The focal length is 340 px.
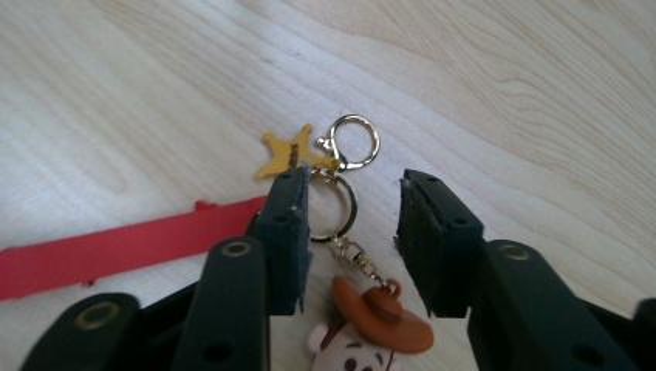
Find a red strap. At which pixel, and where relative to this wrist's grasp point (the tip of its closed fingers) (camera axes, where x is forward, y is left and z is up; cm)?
(116,248), offset (0.4, 8.2, -1.5)

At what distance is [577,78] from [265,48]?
161 millimetres

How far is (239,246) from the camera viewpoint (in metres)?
0.072

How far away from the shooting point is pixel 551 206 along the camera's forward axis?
164 mm

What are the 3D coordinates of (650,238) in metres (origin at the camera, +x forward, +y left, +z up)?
(0.174, -0.168, -0.028)

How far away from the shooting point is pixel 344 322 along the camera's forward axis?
0.122 m

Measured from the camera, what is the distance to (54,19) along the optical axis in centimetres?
13.0

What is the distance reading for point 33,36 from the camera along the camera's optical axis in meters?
0.128

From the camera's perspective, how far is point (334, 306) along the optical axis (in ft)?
0.454

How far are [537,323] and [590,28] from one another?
0.200m

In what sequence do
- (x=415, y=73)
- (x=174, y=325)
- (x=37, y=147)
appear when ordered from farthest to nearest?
(x=415, y=73) > (x=37, y=147) > (x=174, y=325)

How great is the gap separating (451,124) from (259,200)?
9.5cm

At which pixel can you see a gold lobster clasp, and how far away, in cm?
(351,142), 14.7 cm

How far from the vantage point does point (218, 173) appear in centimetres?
13.6

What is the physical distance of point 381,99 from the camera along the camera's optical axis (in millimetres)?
152

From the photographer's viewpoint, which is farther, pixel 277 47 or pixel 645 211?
pixel 645 211

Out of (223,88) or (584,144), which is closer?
(223,88)

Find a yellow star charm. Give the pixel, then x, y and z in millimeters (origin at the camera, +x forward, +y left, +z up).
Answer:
(285, 152), at (135, 17, 13)

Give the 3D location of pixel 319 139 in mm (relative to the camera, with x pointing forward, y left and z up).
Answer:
(144, 3, 19)

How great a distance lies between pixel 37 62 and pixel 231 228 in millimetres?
97

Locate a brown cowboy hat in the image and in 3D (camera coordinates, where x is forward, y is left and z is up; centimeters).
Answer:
(382,309), at (11.6, -1.9, -4.3)

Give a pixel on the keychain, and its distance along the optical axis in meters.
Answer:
(341,209), 0.143 meters
